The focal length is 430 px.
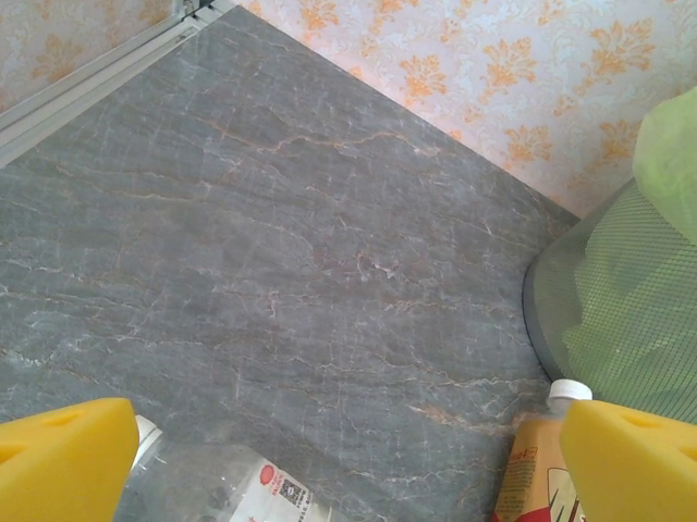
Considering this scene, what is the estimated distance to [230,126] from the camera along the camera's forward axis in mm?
404

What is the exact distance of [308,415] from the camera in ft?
0.994

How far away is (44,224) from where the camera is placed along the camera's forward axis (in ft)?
1.006

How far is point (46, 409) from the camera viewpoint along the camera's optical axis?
256mm

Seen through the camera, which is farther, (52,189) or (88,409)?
(52,189)

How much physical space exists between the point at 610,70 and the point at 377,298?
1.008ft

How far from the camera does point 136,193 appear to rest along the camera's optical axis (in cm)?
34.2

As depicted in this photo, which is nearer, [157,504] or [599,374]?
[157,504]

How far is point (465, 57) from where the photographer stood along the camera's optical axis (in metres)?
0.445

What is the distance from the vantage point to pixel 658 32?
363 mm

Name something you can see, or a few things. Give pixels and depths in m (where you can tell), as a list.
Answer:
- orange-labelled bottle [539, 457]: 0.293 m
- clear bottle [218, 484]

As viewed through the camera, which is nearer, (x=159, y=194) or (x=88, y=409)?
(x=88, y=409)

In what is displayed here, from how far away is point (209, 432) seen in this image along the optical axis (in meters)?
0.279

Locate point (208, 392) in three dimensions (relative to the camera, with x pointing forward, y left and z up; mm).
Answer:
(290, 91, -88)

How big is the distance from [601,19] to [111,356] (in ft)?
1.572

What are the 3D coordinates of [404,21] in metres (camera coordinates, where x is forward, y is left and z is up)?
(0.446, -0.064, 0.253)

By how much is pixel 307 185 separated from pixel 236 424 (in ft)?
0.714

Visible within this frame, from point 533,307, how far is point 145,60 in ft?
1.466
